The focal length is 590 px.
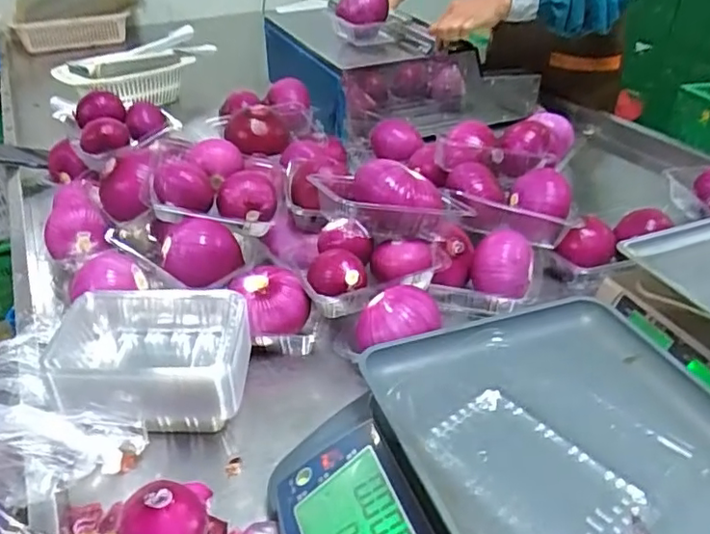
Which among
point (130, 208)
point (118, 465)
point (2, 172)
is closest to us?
point (118, 465)

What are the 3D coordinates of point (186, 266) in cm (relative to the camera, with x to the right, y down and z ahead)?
(-19.6, 0.0, 67.4)

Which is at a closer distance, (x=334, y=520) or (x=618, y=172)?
(x=334, y=520)

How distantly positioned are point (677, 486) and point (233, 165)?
1.870 ft

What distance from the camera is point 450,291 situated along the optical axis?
2.422ft

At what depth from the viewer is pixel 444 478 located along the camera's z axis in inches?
15.89

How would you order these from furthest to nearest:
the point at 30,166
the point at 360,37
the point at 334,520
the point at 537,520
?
the point at 360,37 → the point at 30,166 → the point at 334,520 → the point at 537,520

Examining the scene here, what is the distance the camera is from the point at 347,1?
1.243 m

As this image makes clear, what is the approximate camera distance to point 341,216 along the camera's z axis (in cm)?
73.3

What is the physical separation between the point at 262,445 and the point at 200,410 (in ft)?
0.244

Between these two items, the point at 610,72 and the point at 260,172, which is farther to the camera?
the point at 610,72

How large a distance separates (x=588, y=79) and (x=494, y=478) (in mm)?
1063

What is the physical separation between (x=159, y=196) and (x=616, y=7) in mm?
922

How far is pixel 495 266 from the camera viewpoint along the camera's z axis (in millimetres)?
711

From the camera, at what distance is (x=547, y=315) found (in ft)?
1.776

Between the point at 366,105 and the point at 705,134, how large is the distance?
0.639 meters

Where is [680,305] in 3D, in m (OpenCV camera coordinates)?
(0.334, 0.040, 0.628)

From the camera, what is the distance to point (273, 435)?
585 millimetres

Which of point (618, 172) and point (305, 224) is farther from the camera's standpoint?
point (618, 172)

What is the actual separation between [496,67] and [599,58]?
19.5cm

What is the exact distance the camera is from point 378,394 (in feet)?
1.450

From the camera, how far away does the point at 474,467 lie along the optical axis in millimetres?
410

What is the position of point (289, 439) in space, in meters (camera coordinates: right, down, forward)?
(-0.065, 0.172, 0.576)
